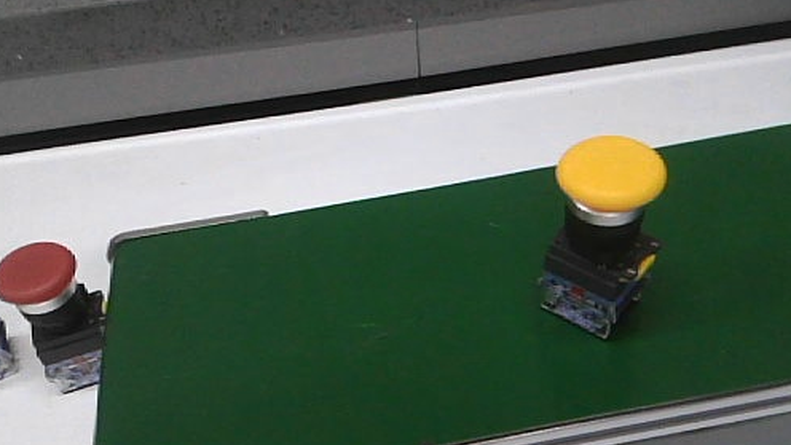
On the horizontal interval spanning the centers of the red button at column 35, row 273 and the yellow button at column 606, row 173, which end, left or right, is the red button at column 35, row 273 at?
left
Sliding the red button at column 35, row 273 straight sideways out of the frame, which way is the shorter trip, left or right?
left
If a scanner read this picture from top to bottom, which of the red button at column 35, row 273 or the yellow button at column 606, row 173 would get scanned last?
the red button
